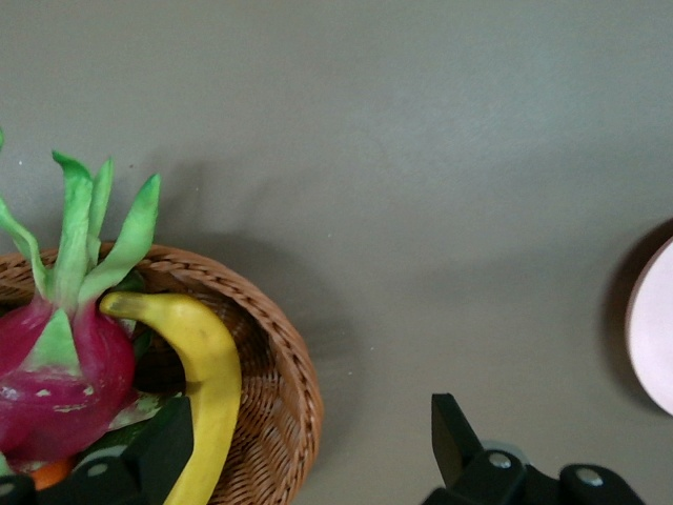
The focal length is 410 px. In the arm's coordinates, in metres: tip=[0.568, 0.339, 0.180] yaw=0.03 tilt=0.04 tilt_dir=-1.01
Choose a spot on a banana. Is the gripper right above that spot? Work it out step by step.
Banana: pixel (205, 390)
Spot straight below the gripper: (319, 293)
Gap right in the image ≈ -0.081 m
Gap up in the image ≈ -0.055 m
Image right, in the arm's axes = (cos(yaw), sin(yaw)) = (cos(0.03), sin(0.03)) = (1.000, 0.030)
Image up, in the arm's axes = (-sin(yaw), cos(yaw)) = (-0.030, 1.000)
Move = gap right * image right + gap up * image up = -0.081 * (1.000, 0.030) + (-0.055) * (-0.030, 1.000) = (-0.079, -0.057) m
Goal = tip + move = (0.568, 0.339) + (-0.079, -0.057) = (0.489, 0.282) m
Length of the move = sqrt((-0.079)^2 + (-0.057)^2) = 0.097 m
Lined up (within 0.02 m)? 0.097 >= 0.02, so no
